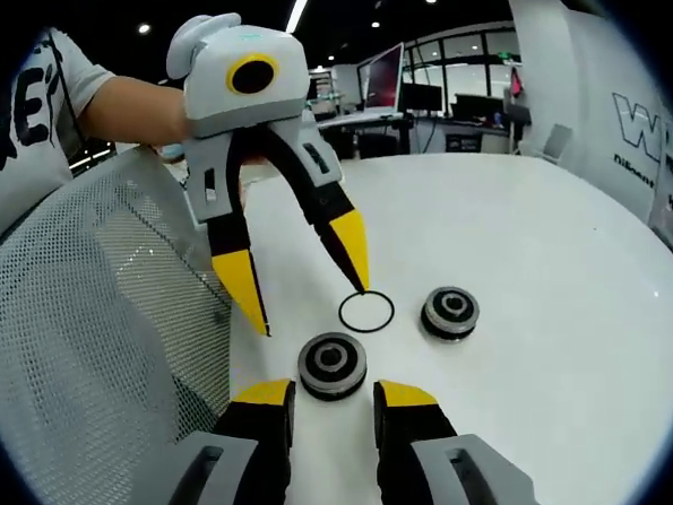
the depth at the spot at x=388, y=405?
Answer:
roughly 3.1 in
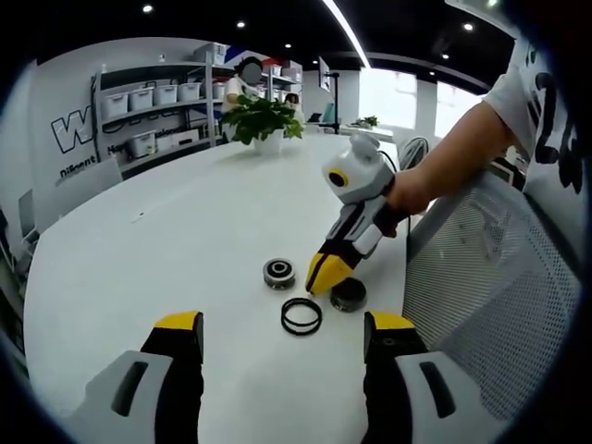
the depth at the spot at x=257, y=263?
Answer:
roughly 11.0 in
